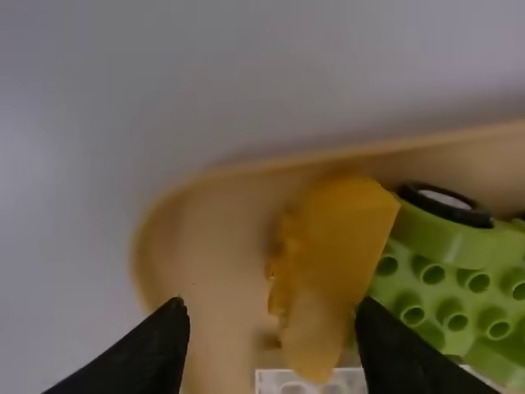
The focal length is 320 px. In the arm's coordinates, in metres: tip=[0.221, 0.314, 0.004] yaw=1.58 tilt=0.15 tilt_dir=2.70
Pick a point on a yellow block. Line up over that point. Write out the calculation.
Yellow block: at (332, 262)
Where the gripper would land: (268, 287)
Error right in the picture: about 0.018 m
Error up in the picture: about 0.017 m
Picture right, in the arm's axes = (cos(yaw), sin(yaw)) = (cos(1.58), sin(1.58)) = (-0.009, 1.000)
Picture up, in the arm's axes = (-sin(yaw), cos(yaw)) = (-1.000, -0.009)
Move = error right * picture right + error up * picture up = 0.018 * (-0.009, 1.000) + 0.017 * (-1.000, -0.009) = (-0.017, 0.018) m
New position = tip + move = (0.221, 0.314) + (-0.017, 0.018) = (0.204, 0.332) m
Length of the move = sqrt((-0.017)^2 + 0.018^2) = 0.025 m
Lined up already (within 0.02 m)? 0.025 >= 0.02, so no
